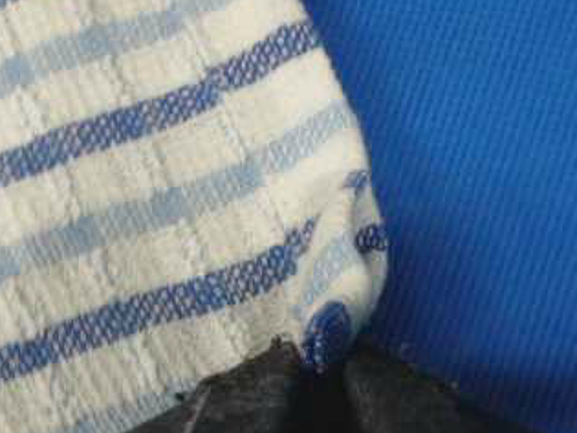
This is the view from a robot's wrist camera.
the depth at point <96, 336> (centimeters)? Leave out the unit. 15.8
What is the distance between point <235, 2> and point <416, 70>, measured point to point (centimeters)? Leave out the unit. 2.9
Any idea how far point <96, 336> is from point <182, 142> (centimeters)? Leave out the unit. 2.9
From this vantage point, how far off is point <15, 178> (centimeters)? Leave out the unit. 16.3
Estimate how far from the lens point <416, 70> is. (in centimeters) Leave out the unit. 15.5
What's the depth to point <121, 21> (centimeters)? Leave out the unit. 16.9
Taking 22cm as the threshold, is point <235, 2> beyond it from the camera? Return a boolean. false
